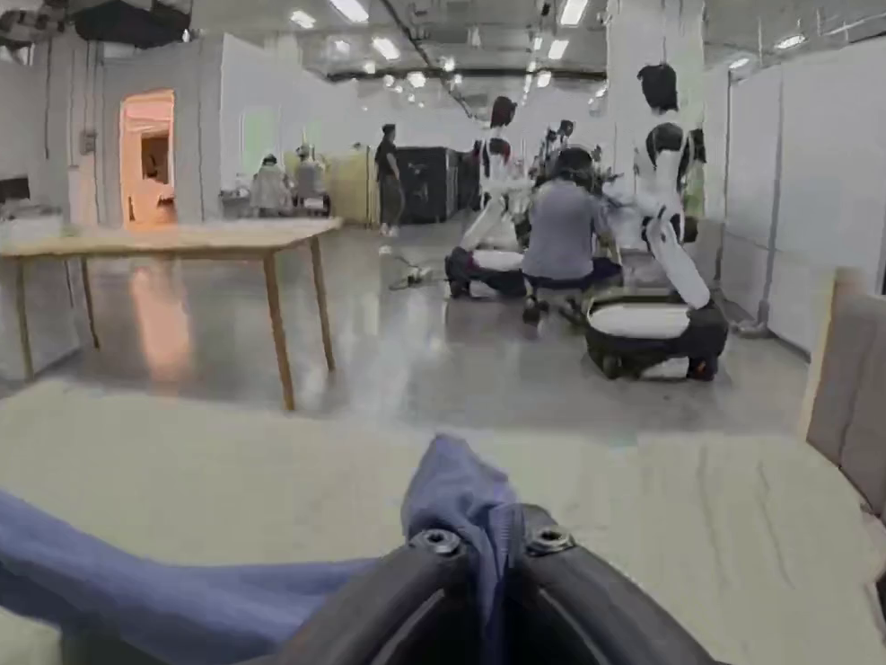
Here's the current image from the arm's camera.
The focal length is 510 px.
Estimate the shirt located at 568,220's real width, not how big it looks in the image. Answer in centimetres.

39.9 cm

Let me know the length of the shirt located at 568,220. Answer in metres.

0.587 m

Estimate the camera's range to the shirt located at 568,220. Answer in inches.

116.6 in

